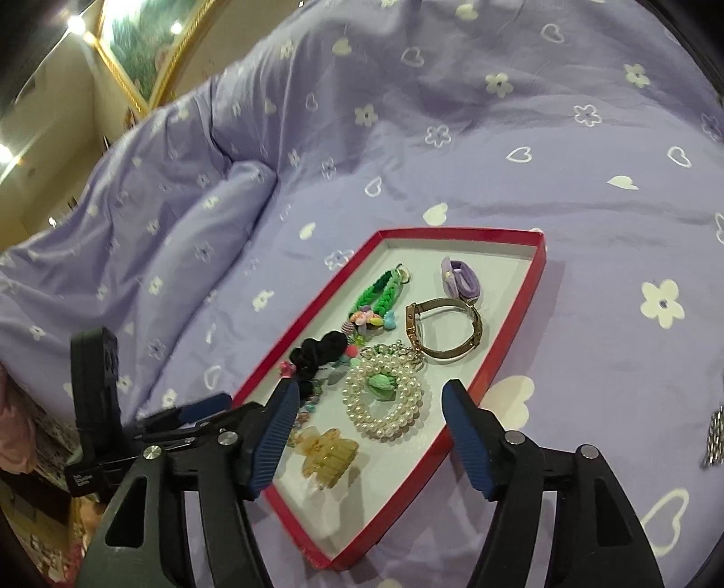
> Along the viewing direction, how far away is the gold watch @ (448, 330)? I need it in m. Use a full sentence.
The gold watch @ (448, 330) appears at a camera distance of 0.218 meters.
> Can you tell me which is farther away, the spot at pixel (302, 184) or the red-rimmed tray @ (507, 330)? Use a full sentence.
Between the spot at pixel (302, 184) and the red-rimmed tray @ (507, 330), the greater distance from the camera belongs to the spot at pixel (302, 184).
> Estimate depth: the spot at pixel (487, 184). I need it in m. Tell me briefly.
The spot at pixel (487, 184) sits 0.297 meters from the camera.
